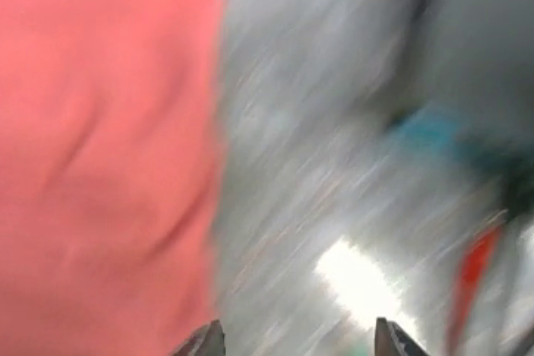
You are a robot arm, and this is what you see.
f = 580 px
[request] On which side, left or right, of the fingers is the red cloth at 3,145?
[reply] left
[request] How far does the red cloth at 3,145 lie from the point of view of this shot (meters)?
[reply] 0.234
